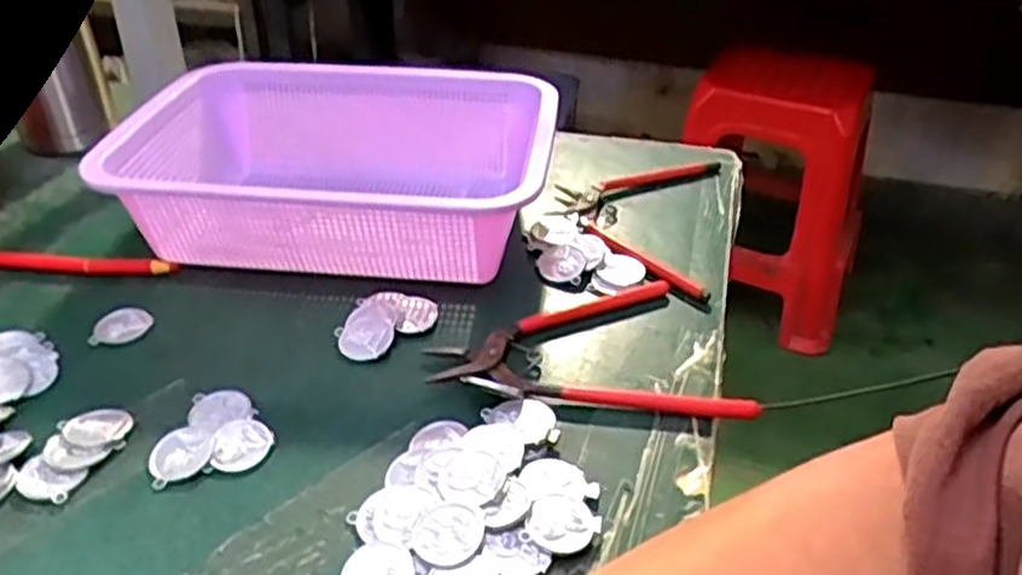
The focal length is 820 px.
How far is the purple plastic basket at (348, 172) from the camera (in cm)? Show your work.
Edges: (84, 157), (545, 184)
Real span across the line of sight ≈ 30.1 cm
Apparent span = √((545 − 84)² + (184 − 157)²) = 462 px
Distance = focal length × real span / apparent span = 820 × 30.1 / 462 = 53.4 cm
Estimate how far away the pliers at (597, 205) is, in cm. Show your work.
Edges: (554, 185), (708, 298)
Real span across the line of sight ≈ 13.1 cm
Apparent span = √((708 − 554)² + (298 − 185)²) = 191 px
Distance = focal length × real span / apparent span = 820 × 13.1 / 191 = 56.2 cm
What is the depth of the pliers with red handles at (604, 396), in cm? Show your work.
Edges: (428, 377), (758, 416)
Real span across the line of sight ≈ 18.3 cm
Apparent span = √((758 − 428)² + (416 − 377)²) = 332 px
Distance = focal length × real span / apparent span = 820 × 18.3 / 332 = 45.2 cm
